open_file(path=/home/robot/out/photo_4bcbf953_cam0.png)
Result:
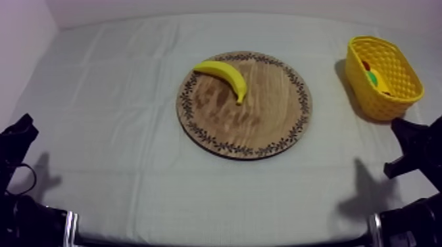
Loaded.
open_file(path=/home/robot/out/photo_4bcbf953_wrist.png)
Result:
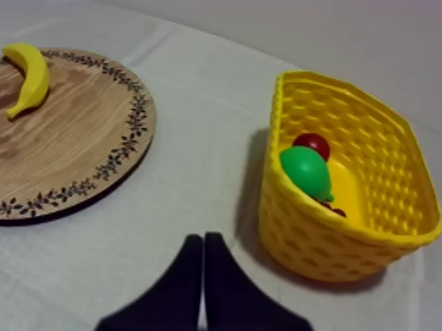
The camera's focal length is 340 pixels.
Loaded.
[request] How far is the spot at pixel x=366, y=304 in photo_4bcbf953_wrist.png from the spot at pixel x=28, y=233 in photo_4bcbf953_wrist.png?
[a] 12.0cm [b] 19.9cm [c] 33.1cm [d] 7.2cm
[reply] c
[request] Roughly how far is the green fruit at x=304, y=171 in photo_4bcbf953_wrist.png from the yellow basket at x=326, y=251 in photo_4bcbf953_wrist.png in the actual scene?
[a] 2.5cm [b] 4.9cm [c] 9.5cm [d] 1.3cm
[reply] c
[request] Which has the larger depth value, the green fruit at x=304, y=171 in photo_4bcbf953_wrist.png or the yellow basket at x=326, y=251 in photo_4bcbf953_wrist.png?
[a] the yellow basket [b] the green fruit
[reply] b
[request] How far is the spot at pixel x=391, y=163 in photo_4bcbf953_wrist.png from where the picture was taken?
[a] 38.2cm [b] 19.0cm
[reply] a
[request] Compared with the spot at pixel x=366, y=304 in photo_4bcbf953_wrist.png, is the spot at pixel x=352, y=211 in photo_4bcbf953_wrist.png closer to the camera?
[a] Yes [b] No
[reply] b
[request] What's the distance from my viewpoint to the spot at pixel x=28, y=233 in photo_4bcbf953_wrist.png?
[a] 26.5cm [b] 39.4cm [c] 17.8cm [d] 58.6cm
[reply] a
